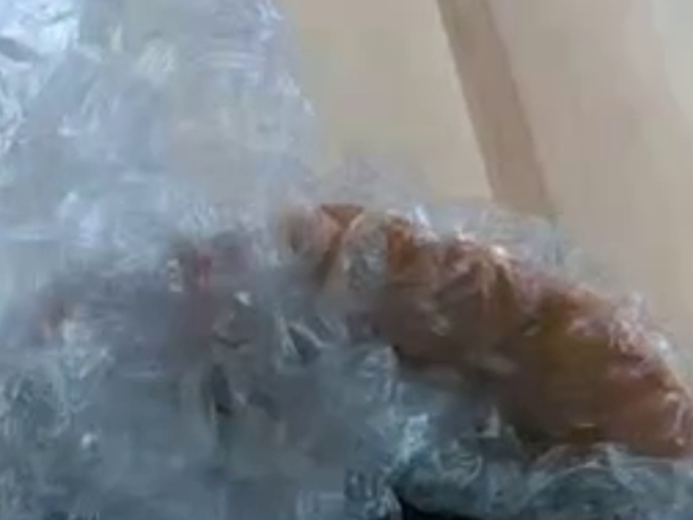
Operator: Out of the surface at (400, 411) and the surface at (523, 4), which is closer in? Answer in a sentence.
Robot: Of the surface at (400, 411) and the surface at (523, 4), the one in front from the camera's view is the surface at (400, 411).
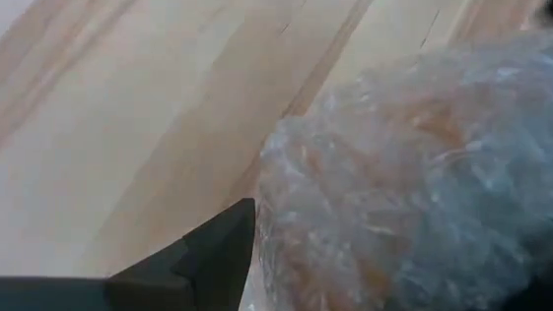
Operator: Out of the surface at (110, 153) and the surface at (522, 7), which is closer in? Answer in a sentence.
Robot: Of the surface at (110, 153) and the surface at (522, 7), the one in front from the camera's view is the surface at (110, 153).
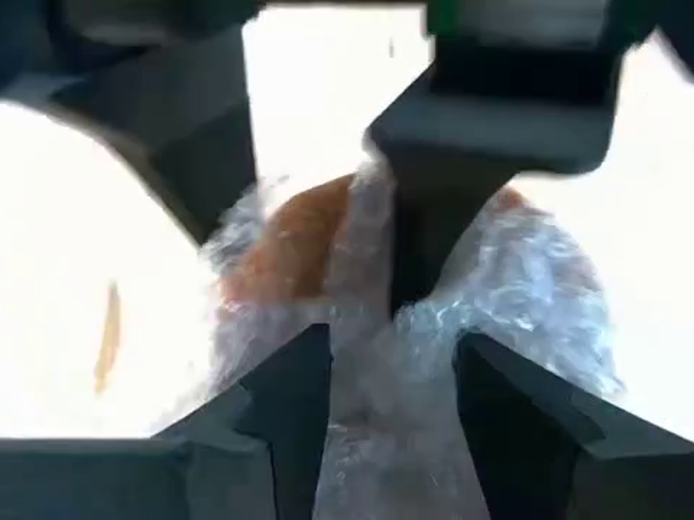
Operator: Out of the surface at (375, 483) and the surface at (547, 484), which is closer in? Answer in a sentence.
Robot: Of the surface at (375, 483) and the surface at (547, 484), the one in front from the camera's view is the surface at (547, 484).
